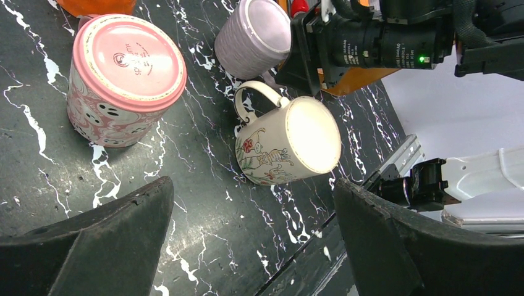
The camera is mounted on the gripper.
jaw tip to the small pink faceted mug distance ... 0.137 m
